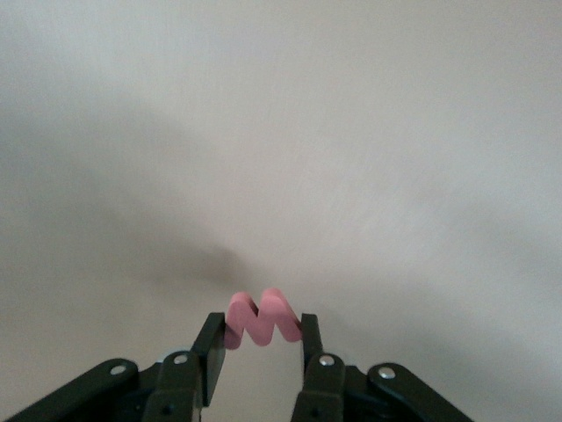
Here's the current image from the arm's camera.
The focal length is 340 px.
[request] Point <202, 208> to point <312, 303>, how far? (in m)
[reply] About 0.096 m.
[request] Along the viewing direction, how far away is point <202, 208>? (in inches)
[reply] Close to 8.5 in.
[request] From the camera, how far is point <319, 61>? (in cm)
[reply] The depth is 20.8 cm.
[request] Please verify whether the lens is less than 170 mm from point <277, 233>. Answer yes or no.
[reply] No
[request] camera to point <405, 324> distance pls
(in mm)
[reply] Estimated at 239 mm.
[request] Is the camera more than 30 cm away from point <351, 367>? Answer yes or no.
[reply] No
